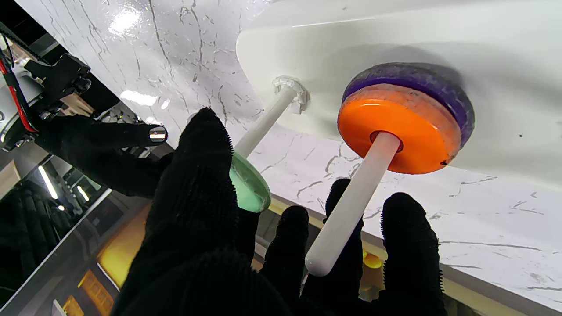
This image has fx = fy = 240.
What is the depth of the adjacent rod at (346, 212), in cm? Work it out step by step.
Real size ≈ 6.4 cm
Edge pixels: (311, 274), (391, 135)
Size in pixels = sqrt((391 - 311)^2 + (274 - 135)^2) = 160 px
Depth = focal length * real size / size in pixels = 240 * 6.4 / 160 = 9.6 cm
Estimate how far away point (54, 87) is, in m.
0.243
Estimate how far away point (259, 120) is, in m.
0.148
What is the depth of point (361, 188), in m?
0.096
